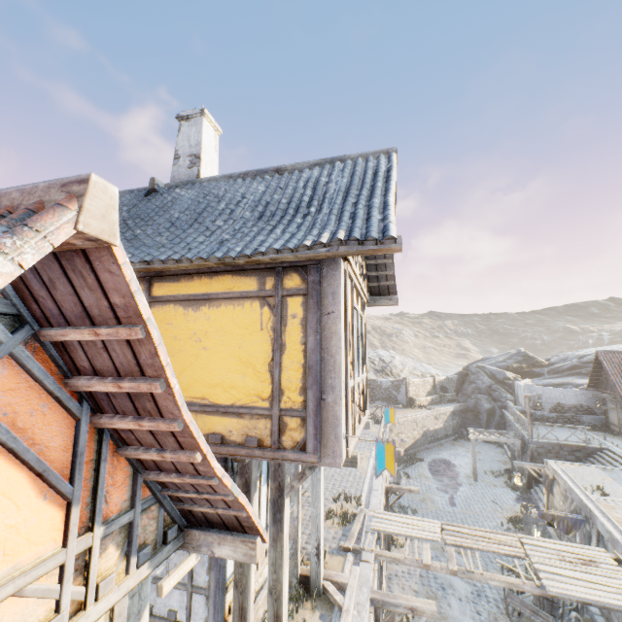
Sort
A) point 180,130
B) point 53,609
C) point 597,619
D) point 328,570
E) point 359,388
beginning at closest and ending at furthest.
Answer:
point 53,609
point 359,388
point 328,570
point 180,130
point 597,619

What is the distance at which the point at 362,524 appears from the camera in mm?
10258

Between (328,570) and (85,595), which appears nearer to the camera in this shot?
(85,595)

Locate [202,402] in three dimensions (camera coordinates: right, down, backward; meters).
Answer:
(-1.73, 1.47, -4.98)

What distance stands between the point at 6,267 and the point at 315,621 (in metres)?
8.60

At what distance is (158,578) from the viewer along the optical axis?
532cm

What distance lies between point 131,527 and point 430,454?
1203 inches

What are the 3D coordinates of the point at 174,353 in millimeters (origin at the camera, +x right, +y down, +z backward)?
(-2300, 712, -5238)

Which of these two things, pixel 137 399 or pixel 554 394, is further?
pixel 554 394

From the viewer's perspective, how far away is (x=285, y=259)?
467 cm

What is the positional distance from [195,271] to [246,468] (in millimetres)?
3470

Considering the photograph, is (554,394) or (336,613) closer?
(336,613)

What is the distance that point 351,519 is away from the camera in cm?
1042

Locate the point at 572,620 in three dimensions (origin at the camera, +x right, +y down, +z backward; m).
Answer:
(8.13, 9.61, -9.66)

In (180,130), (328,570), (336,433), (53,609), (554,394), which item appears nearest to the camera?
(53,609)

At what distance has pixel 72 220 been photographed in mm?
1507

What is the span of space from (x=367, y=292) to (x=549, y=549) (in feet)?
28.6

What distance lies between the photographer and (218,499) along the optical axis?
3229 mm

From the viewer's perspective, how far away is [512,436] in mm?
22750

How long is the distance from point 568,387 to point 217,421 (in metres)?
39.8

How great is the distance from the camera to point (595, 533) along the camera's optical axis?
1106 cm

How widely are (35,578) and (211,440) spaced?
8.77 ft

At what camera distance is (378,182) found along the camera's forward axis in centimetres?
589
